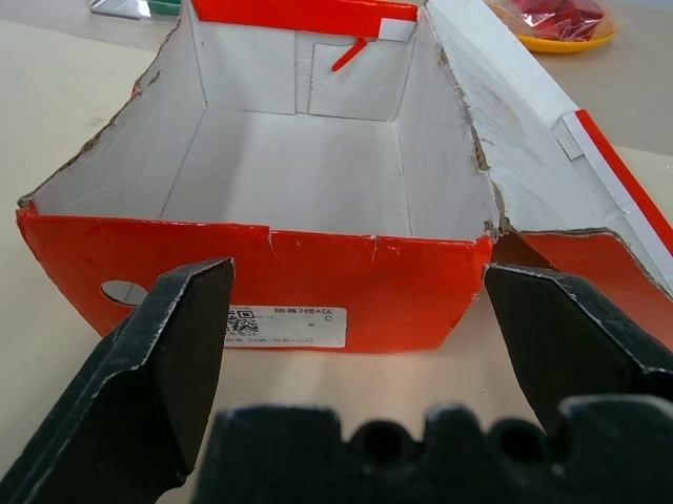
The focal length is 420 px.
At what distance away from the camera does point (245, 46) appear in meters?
0.26

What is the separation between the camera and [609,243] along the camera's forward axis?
109 millimetres

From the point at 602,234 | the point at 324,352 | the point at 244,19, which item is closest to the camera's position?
the point at 602,234

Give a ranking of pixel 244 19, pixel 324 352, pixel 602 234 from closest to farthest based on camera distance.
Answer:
1. pixel 602 234
2. pixel 324 352
3. pixel 244 19

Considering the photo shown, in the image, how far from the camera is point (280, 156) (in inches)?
10.35

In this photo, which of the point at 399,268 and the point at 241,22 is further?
the point at 241,22

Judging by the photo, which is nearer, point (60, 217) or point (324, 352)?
point (60, 217)

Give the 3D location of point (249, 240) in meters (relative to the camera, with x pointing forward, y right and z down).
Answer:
(0.113, -0.022, -0.003)

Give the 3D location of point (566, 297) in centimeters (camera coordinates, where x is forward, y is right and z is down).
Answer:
(7.1, 4.0, 0.8)

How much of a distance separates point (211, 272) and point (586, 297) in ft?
0.23

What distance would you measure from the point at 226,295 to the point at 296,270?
1.27 inches

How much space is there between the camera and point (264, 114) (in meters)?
0.29

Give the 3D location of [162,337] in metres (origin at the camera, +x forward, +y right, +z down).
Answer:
(0.061, -0.025, 0.013)

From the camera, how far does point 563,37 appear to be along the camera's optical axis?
1.350 feet

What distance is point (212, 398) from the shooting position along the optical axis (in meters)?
0.08

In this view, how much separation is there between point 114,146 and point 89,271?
0.165 feet

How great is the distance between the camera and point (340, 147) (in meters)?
0.27

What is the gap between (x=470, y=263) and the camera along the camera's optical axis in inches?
4.71

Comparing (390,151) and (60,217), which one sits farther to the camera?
(390,151)

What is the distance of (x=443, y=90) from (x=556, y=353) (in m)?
0.15

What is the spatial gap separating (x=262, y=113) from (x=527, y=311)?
249 millimetres

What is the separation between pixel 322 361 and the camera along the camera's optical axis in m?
0.16
